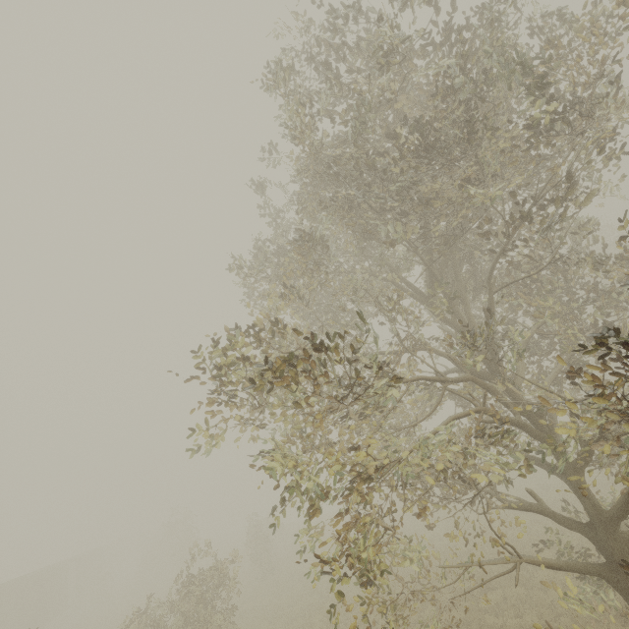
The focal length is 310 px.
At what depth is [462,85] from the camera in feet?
17.3

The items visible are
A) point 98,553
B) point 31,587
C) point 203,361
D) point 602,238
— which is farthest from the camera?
point 98,553

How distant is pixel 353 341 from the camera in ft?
26.6

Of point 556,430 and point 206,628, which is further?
point 206,628

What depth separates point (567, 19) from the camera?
20.6ft

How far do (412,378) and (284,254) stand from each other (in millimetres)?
5236

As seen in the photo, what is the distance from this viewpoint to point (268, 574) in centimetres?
2297

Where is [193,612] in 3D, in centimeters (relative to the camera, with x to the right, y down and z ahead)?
(-443, 1088, 1148)

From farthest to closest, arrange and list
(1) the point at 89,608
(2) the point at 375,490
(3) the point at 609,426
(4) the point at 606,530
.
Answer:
(1) the point at 89,608 > (4) the point at 606,530 > (2) the point at 375,490 > (3) the point at 609,426

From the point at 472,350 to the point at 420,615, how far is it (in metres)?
12.5

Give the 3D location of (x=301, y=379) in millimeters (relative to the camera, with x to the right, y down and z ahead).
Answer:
(-202, 993, 4777)

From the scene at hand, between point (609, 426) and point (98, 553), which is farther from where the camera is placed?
point (98, 553)

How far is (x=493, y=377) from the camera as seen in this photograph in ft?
23.7

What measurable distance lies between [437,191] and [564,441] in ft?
14.9

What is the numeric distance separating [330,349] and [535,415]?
17.9 feet

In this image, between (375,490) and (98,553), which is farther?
(98,553)

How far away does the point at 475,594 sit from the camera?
11648 millimetres

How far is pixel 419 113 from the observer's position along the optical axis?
6617 millimetres

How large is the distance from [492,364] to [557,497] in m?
18.0

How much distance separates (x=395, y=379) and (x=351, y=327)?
17.3 feet
